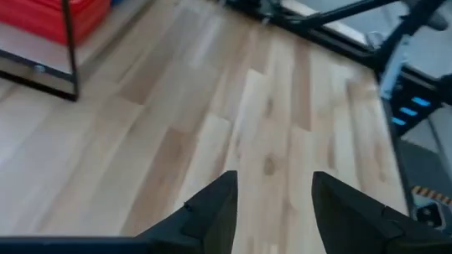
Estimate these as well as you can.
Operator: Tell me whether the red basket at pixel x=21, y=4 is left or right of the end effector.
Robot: left
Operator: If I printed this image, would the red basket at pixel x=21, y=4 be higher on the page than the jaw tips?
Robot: yes
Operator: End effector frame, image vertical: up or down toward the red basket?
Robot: up
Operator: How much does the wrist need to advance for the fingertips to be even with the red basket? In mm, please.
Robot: 215 millimetres
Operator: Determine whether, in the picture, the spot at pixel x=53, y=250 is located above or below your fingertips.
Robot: below
